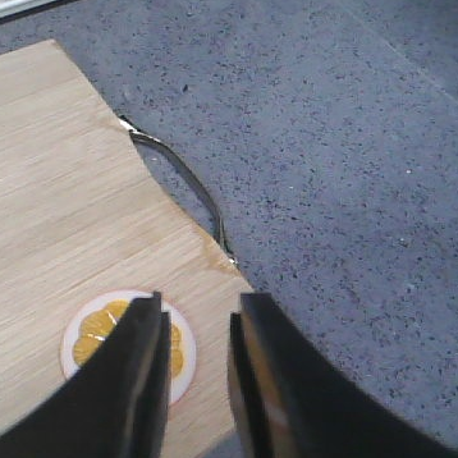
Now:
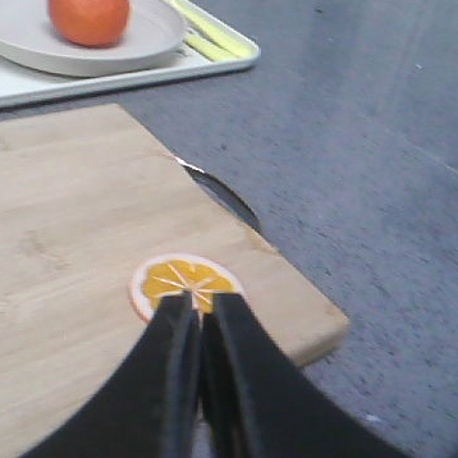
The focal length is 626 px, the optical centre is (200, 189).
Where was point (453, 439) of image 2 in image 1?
out of view
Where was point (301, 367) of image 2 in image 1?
hidden
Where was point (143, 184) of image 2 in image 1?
[82, 178]
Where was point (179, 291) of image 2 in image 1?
hidden
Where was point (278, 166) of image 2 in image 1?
[247, 115]
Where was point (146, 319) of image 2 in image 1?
hidden
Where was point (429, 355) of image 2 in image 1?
[396, 385]
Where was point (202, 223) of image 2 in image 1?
[151, 233]
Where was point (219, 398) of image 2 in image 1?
on the gripper
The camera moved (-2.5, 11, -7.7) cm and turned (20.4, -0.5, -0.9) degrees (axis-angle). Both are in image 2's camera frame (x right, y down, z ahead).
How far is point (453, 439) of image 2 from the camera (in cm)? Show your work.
Same point in image 1: out of view, so can't triangulate
Depth by eye: about 28.8 cm
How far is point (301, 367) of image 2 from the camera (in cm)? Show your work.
Same point in image 1: hidden, so can't triangulate
Depth by eye: about 30.7 cm
